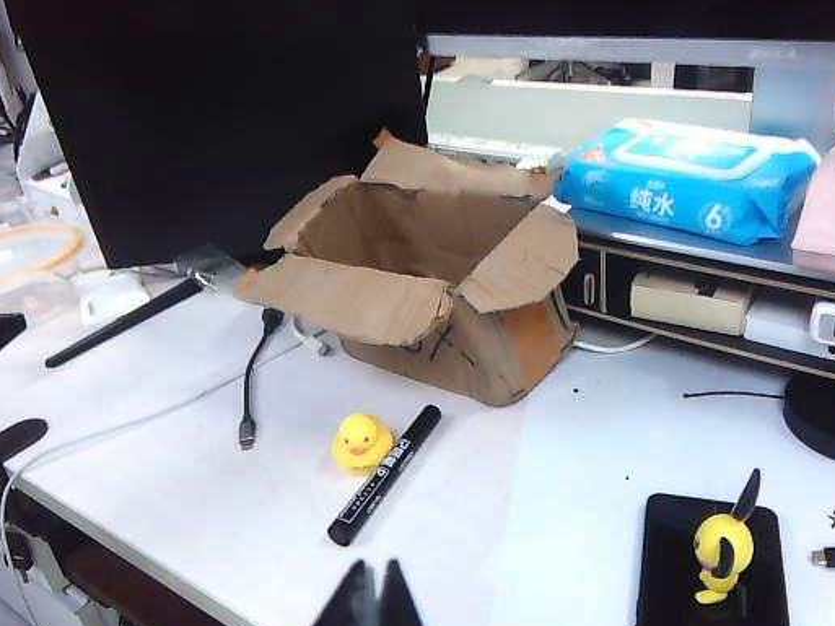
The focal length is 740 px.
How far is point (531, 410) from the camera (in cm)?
60.0
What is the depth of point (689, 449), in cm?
54.4
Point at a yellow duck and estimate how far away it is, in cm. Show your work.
Position in the image: (363, 439)
Opposite edges: (342, 463), (378, 419)
Size in pixels = √((378 − 342)² + (463 − 419)²) = 57 px
True size ≈ 4.2 cm
Depth = focal length × true size ÷ size in pixels = 740 × 4.2 ÷ 57 = 54.5 cm
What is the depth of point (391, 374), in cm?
66.4
